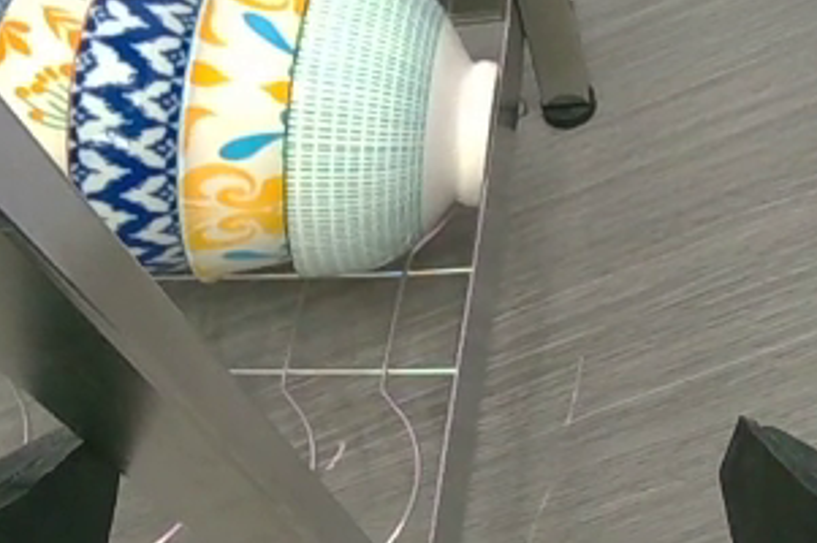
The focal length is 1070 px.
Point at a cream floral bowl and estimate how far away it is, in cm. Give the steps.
Pixel: (256, 4)
Endpoints: (186, 104), (286, 112)
Apparent size = sqrt((286 - 186)^2 + (112 - 104)^2) = 100 px
Actual size: about 3.0 cm
Depth = focal length * actual size / apparent size = 1070 * 3.0 / 100 = 32.1 cm
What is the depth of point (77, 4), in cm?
35.6
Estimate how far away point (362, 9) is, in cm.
32.6
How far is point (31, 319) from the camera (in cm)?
11.0
